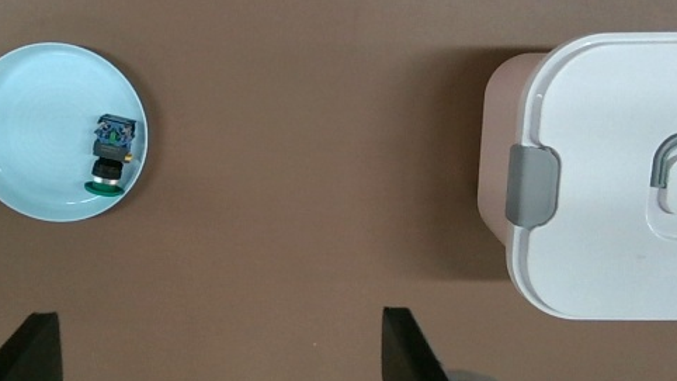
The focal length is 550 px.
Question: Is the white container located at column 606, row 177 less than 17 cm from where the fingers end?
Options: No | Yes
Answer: No

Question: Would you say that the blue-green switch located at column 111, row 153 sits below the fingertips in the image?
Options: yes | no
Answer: no

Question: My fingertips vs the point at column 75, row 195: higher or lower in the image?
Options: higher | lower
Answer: lower

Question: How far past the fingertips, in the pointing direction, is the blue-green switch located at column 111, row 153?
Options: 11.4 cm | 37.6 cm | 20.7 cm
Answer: 37.6 cm

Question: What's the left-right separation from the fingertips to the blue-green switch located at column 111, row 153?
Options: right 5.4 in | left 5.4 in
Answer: left 5.4 in

